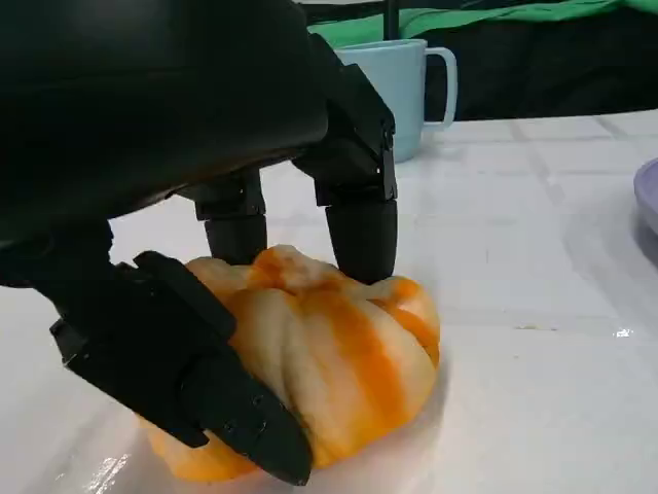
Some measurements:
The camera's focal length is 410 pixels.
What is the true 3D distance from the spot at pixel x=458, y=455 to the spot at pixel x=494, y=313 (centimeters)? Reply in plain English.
It's about 7.2 cm.
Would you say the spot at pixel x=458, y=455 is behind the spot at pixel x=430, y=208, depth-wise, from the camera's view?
No
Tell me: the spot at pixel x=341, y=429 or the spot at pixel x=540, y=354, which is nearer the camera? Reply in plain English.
That's the spot at pixel x=341, y=429.
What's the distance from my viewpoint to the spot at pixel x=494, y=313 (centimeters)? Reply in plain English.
Its depth is about 17.7 cm.
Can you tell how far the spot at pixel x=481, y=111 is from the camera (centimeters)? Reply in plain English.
Somewhere near 69.0 cm.
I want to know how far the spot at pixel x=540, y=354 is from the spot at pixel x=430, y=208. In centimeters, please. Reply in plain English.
Just about 14.2 cm.
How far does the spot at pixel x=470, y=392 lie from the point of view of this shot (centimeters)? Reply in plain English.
Roughly 14.3 cm from the viewpoint.
